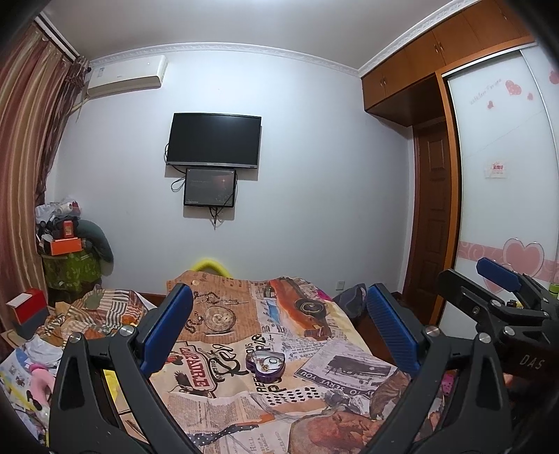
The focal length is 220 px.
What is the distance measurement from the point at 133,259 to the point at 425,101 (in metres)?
2.863

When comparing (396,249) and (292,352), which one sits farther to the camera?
(396,249)

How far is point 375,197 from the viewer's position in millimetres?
1969

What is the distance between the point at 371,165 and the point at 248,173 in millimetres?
1193

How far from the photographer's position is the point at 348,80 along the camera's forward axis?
1.794 metres

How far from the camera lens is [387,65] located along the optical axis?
4.504 ft

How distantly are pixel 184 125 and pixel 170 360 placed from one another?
1.579 meters

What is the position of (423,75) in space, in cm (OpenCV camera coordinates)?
(106.5, -111.4, 103.1)

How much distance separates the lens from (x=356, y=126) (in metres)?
1.858

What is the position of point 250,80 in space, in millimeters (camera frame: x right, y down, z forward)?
(-261, -1285, 1578)

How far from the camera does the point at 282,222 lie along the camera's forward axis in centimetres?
176.6

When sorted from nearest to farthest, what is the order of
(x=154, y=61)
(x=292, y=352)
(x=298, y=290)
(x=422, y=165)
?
(x=292, y=352) < (x=298, y=290) < (x=154, y=61) < (x=422, y=165)

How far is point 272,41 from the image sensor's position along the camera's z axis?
1441mm

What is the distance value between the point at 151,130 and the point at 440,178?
104.91 inches

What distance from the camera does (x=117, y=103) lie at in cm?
129.4

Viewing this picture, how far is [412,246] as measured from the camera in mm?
1999

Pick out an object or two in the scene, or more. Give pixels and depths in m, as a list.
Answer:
- purple heart-shaped jewelry box [267, 365]: 0.446 m
- bed [314, 402]: 0.336 m

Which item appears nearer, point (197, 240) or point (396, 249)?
point (197, 240)
